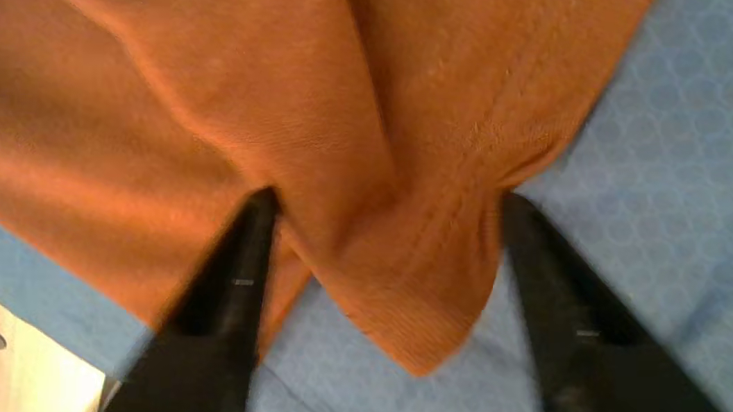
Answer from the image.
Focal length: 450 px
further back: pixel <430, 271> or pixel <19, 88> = pixel <19, 88>
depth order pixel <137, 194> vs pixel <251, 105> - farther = pixel <137, 194>
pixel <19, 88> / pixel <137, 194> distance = 5.8 centimeters
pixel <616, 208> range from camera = 12.7 centimeters
